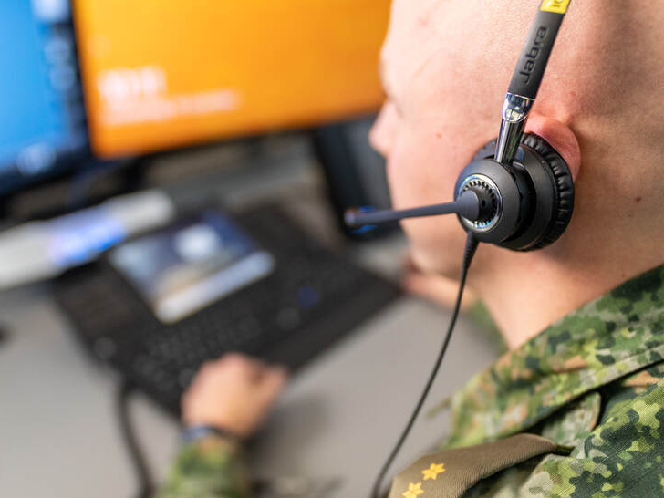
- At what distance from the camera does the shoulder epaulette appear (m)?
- 0.460 m
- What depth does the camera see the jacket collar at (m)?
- 0.489 m
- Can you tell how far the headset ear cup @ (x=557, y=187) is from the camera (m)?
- 0.436 m
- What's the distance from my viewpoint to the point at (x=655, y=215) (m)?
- 0.460 m
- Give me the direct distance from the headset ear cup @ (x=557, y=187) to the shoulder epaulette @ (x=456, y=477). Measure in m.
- 0.173 m
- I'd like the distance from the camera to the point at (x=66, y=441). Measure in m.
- 0.701 m
